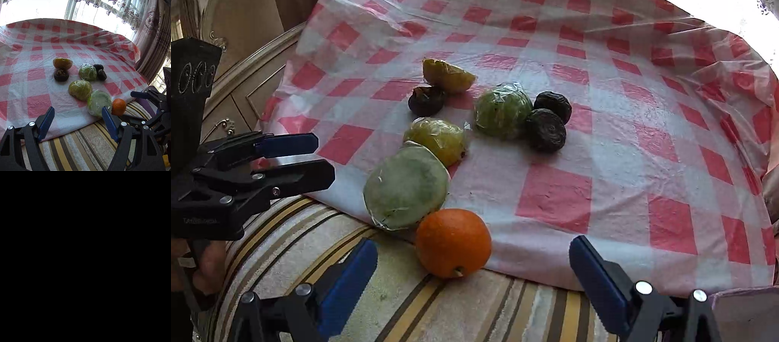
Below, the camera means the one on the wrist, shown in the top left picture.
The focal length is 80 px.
In terms of distance from the camera, by what margin does the spot at x=128, y=90 exceed the pale green fruit at x=99, y=102 in inches? No need to be exact. Just the number.
Answer:
5
In terms of distance from the camera, by what margin does the spot at x=68, y=61 exceed the spot at x=97, y=100 in inches? No need to be exact. Just the number.
Answer:
2
In terms of distance from the camera, by what margin does the spot at x=98, y=65 exceed the spot at x=73, y=121 in inches? No need to be exact. Just the number.
Answer:
5
